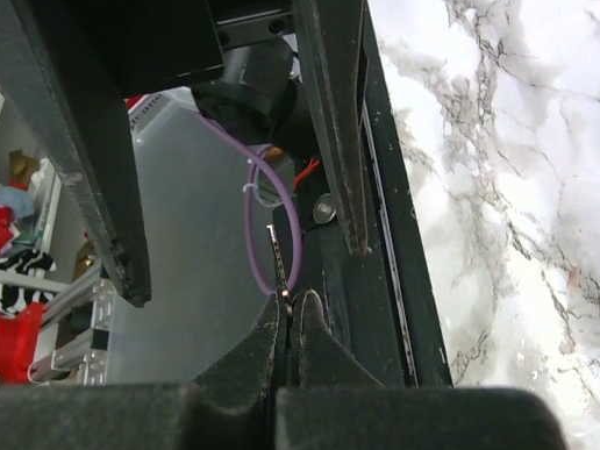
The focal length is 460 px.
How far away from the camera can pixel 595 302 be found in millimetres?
250

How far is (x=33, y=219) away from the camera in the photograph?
1.973 m

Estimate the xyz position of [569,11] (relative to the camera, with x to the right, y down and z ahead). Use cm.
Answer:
(18.9, -15.0, 31.7)

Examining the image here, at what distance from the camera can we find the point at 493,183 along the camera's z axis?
1.047ft

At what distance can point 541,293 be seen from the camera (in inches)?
10.73

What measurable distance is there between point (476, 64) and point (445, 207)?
0.120 m

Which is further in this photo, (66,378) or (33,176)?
(33,176)

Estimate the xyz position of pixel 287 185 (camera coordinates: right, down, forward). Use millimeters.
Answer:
(-13, -41, 485)

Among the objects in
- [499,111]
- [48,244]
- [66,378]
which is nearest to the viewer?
[499,111]

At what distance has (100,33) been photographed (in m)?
0.140

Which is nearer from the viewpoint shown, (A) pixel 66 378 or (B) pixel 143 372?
(B) pixel 143 372

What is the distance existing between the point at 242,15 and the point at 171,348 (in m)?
0.485

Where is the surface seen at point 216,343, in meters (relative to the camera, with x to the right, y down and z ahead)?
(-0.091, 0.130, 0.497)

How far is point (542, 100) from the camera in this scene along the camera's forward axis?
311 millimetres

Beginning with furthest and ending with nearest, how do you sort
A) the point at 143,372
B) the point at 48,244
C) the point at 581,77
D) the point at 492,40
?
1. the point at 48,244
2. the point at 143,372
3. the point at 492,40
4. the point at 581,77

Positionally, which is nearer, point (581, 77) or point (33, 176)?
point (581, 77)

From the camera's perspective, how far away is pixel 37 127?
0.349 ft

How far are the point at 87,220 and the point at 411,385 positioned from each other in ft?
0.889

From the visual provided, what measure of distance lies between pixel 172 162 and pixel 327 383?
69.2 cm

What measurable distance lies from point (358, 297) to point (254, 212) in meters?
0.189

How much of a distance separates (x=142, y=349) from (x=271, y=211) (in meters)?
0.285

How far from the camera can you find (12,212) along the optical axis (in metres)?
1.881

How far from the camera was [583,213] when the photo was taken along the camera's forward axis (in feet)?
0.885
